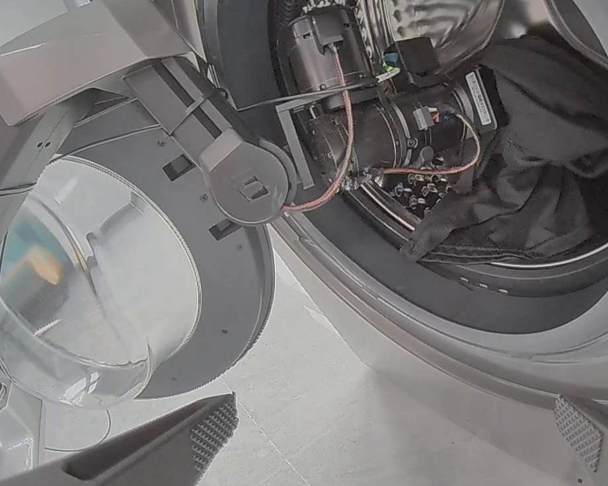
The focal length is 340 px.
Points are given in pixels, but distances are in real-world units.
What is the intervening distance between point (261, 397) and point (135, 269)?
523 mm

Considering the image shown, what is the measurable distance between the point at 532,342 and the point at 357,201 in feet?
0.736

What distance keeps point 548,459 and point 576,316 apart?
12.60 inches

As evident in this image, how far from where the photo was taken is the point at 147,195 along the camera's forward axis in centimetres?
34.1

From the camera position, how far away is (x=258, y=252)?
385mm

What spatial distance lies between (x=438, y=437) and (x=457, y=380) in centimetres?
24.5

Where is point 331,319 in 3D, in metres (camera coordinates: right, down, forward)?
(0.042, 0.122, 0.546)

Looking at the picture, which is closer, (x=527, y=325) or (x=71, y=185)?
(x=527, y=325)

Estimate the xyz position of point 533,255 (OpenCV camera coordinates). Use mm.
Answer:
(187, 13, 241)

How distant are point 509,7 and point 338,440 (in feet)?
2.259

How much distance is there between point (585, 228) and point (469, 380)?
17.2cm

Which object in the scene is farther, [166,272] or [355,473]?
[355,473]

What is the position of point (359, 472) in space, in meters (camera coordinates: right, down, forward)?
(0.074, 0.376, 0.498)

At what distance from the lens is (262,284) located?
404 millimetres

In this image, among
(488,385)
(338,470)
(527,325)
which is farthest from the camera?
(338,470)

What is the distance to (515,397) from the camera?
0.235 meters

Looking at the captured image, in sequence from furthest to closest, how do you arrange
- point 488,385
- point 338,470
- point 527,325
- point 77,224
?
point 338,470 > point 77,224 > point 488,385 > point 527,325

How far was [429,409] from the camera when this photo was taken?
510 millimetres

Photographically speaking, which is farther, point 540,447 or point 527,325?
point 540,447

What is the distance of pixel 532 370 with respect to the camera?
0.198 meters

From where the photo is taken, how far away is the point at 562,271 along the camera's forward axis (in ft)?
0.657

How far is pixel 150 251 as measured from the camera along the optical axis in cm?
34.8

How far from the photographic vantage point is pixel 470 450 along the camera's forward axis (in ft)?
1.394
